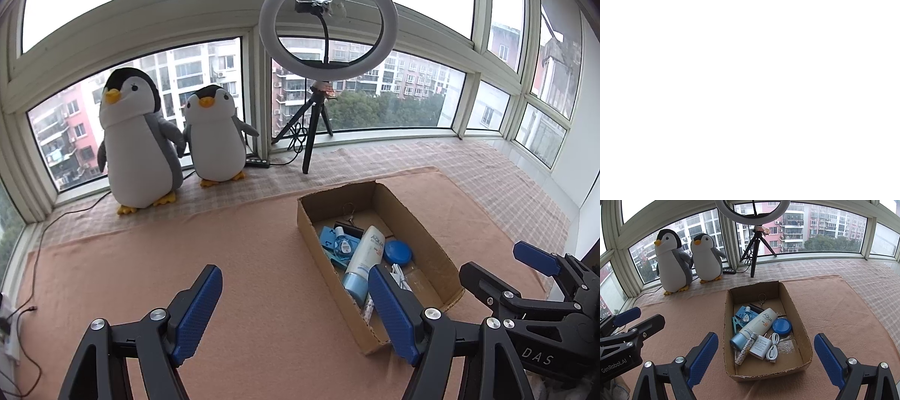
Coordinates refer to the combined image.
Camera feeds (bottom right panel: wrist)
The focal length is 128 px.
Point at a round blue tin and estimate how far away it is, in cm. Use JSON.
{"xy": [781, 326], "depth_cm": 31.7}
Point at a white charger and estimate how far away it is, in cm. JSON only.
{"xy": [760, 346], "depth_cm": 26.5}
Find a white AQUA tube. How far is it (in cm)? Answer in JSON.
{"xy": [757, 326], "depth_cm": 30.3}
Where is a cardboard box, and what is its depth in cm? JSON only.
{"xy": [799, 320], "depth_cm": 27.4}
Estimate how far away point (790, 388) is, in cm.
21.6
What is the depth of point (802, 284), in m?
0.47
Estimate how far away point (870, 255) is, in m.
0.70
